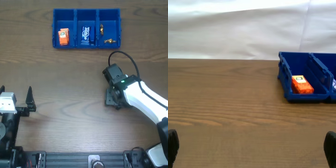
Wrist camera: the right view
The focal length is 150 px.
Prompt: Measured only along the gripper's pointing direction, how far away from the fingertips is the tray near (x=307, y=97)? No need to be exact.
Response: around 0.25 m

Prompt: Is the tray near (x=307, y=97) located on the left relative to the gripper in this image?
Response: no

